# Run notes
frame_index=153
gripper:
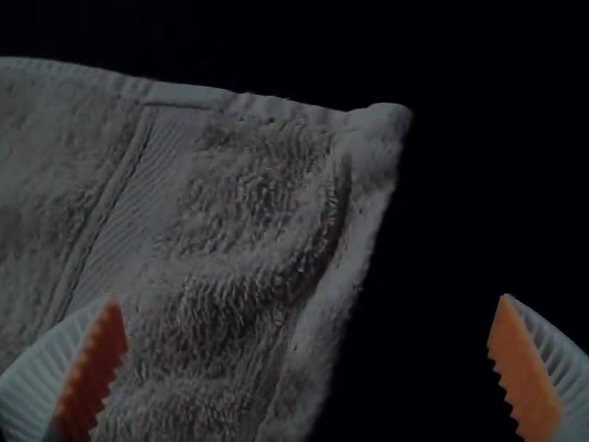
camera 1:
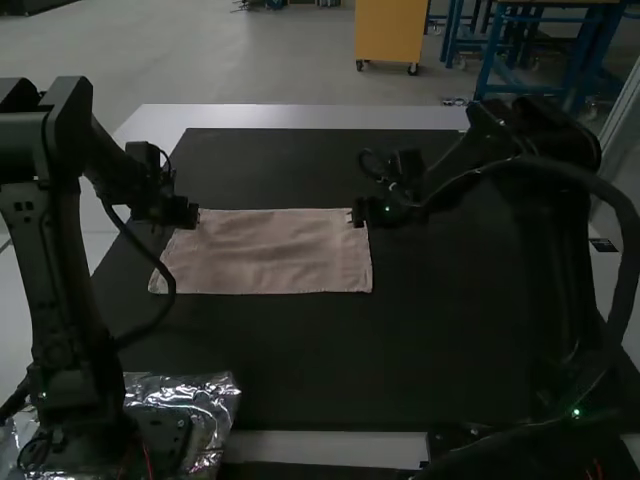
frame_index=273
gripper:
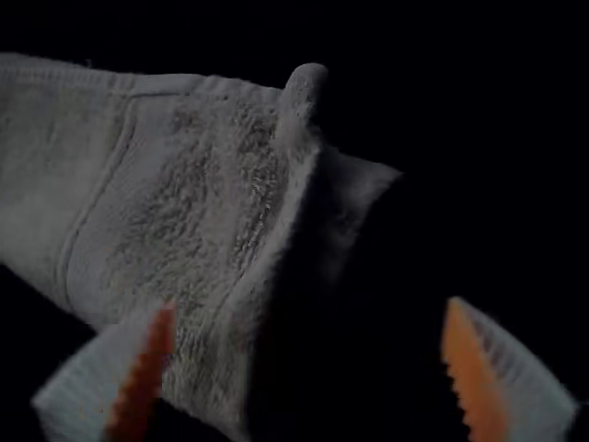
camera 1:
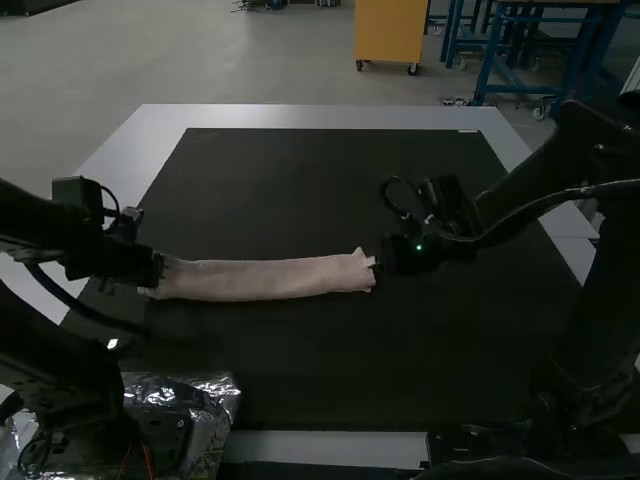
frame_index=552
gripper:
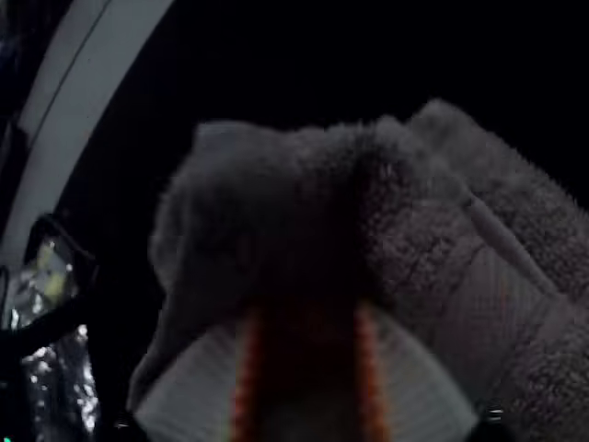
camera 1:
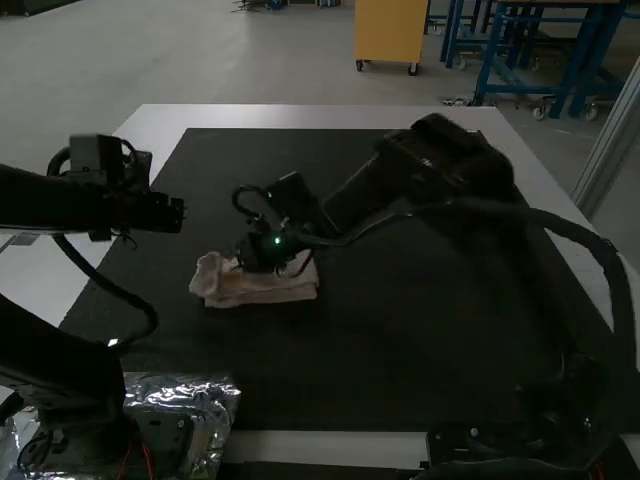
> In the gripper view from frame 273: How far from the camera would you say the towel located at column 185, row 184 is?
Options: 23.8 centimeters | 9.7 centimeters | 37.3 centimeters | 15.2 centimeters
15.2 centimeters
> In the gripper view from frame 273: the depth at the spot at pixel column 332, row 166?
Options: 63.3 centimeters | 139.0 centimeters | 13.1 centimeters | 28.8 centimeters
13.1 centimeters
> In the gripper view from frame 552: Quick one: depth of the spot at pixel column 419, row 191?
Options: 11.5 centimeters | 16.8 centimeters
11.5 centimeters
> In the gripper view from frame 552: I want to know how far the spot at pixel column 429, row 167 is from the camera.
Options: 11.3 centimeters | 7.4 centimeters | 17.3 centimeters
11.3 centimeters
